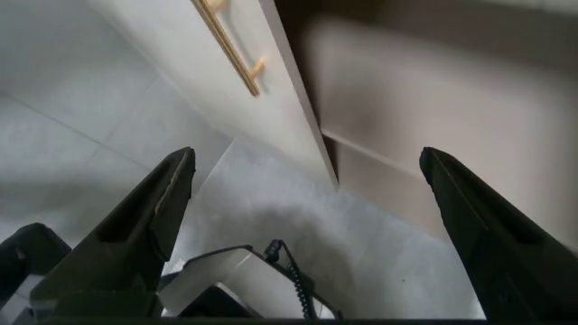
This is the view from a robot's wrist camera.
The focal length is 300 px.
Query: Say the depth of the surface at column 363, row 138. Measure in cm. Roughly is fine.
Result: 48 centimetres
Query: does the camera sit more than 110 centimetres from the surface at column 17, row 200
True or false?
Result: false
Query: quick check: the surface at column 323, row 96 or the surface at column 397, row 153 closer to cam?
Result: the surface at column 397, row 153
